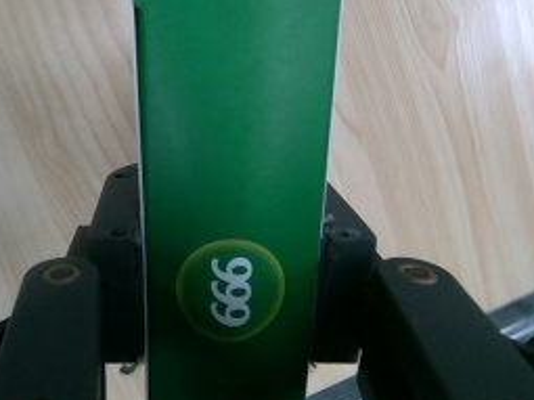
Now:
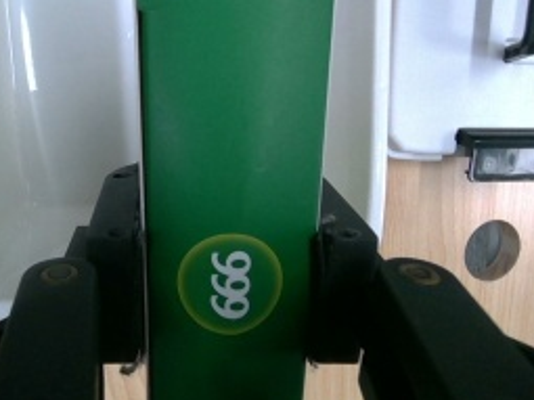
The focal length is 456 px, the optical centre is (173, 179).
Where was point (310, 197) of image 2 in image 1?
on the gripper
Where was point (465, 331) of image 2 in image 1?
on the gripper
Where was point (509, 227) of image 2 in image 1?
out of view
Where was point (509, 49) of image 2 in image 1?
out of view
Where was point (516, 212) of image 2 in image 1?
out of view
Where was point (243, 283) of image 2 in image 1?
moved
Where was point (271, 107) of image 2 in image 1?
moved
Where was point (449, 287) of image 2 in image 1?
on the gripper
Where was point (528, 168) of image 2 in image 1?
out of view
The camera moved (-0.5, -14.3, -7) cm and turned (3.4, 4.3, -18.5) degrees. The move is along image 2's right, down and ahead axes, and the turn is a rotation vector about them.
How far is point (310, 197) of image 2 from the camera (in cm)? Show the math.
In image 1: it moves with the camera, so can't triangulate
Depth ≈ 7.8 cm
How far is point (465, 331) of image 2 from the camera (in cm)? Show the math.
In image 1: it moves with the camera, so can't triangulate
Depth ≈ 6.0 cm
